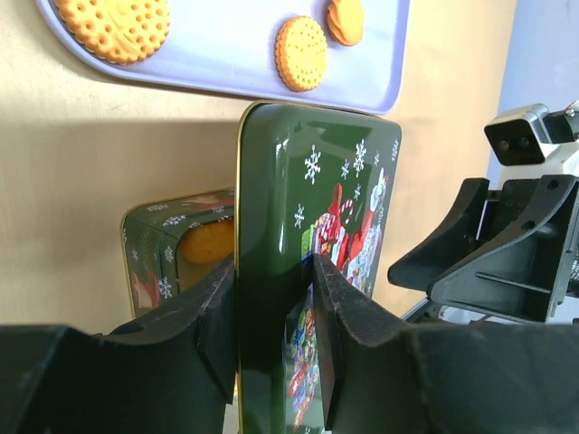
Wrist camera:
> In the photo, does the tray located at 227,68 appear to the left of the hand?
Yes.
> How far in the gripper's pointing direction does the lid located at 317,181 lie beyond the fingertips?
1.5 cm.
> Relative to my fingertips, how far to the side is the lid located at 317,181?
Right: 1.5 cm.
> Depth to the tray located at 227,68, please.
21.5 cm.
